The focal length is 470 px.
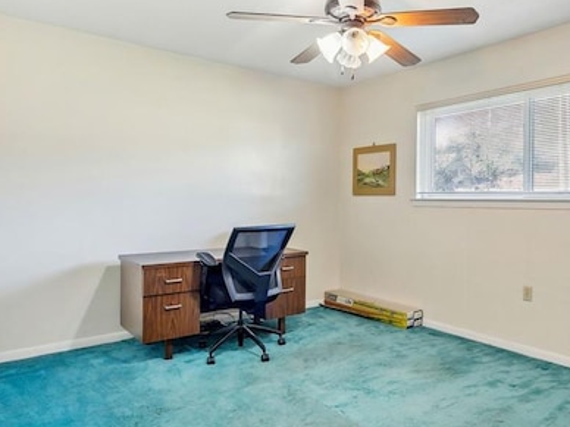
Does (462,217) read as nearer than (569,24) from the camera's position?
No

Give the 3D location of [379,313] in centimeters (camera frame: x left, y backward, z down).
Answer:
(-88, -425, 92)

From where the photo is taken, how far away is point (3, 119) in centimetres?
357

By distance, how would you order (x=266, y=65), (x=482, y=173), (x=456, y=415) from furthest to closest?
(x=266, y=65) → (x=482, y=173) → (x=456, y=415)

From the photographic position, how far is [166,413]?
261cm

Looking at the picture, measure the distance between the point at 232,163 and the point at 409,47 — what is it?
1.88m

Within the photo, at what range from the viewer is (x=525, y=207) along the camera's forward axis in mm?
3278

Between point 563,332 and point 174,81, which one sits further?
point 174,81

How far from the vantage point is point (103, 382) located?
122 inches

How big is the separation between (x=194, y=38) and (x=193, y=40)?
4 centimetres

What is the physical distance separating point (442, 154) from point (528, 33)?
1.20 meters

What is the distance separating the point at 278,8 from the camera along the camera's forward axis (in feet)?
10.1

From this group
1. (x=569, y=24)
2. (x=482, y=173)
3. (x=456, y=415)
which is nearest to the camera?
(x=456, y=415)

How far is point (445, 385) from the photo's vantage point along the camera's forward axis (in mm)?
2765

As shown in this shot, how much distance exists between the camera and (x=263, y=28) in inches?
137

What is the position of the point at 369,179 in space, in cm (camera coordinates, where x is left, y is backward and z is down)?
(-87, -475, -34)

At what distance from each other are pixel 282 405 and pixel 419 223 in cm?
221

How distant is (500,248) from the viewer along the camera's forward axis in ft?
11.4

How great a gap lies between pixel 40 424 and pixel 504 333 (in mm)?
3008

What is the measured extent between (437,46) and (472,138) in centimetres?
80

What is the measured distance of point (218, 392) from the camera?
2.85 meters

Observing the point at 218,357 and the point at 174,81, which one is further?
the point at 174,81

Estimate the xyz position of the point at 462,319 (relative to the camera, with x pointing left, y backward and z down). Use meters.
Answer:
(-1.48, -3.76, 0.88)
